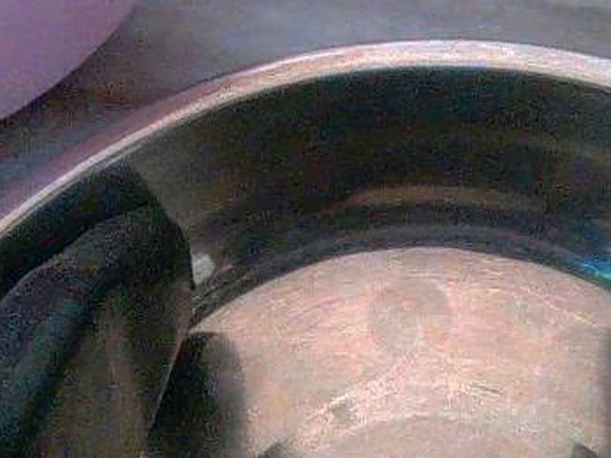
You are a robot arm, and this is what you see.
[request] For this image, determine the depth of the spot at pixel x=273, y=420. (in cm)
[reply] ~10.1 cm
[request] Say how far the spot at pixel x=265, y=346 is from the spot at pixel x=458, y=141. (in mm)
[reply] ~41 mm
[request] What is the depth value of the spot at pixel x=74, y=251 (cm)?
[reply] ~8.5 cm
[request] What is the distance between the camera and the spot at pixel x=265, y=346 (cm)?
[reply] ~10.6 cm
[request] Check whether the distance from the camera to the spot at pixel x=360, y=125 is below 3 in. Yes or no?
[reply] No
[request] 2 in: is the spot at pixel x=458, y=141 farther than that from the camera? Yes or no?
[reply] Yes
